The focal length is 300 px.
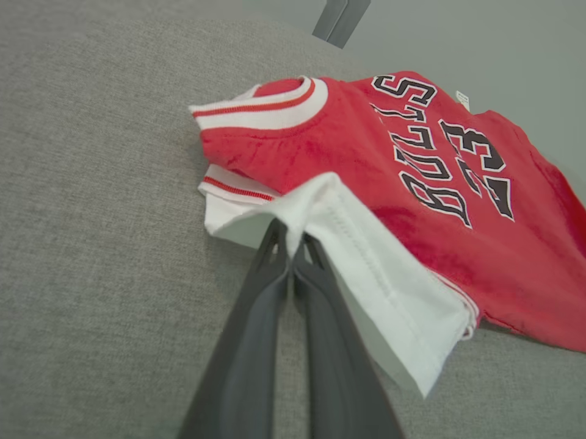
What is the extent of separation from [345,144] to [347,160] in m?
0.010

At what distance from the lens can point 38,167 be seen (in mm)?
126

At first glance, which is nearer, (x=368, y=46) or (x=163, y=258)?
(x=163, y=258)

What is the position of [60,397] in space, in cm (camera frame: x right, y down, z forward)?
(-8.1, 6.2, 9.9)

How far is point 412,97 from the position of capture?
0.911 feet

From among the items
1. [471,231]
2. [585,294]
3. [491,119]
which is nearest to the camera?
[471,231]

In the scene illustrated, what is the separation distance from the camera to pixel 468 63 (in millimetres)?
653

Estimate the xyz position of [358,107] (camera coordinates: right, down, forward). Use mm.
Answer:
(43, -74, 196)

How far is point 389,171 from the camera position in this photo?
171 millimetres

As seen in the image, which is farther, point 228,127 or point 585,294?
point 585,294

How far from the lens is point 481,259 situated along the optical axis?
193mm

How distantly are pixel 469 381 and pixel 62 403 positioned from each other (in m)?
0.198

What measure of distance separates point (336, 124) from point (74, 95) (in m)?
0.146

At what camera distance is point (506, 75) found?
2.216 ft

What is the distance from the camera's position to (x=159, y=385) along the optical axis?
113 mm

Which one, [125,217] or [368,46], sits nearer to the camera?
[125,217]

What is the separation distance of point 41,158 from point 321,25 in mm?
616

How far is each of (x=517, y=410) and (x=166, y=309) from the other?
0.212 meters

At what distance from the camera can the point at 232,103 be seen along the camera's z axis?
0.466 ft

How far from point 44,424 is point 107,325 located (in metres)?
0.036

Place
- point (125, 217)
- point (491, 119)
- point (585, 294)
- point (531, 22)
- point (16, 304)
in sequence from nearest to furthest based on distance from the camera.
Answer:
point (16, 304) → point (125, 217) → point (585, 294) → point (491, 119) → point (531, 22)

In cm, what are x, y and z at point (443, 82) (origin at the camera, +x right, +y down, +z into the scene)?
(35.0, -32.1, 69.0)

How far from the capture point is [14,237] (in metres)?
0.111
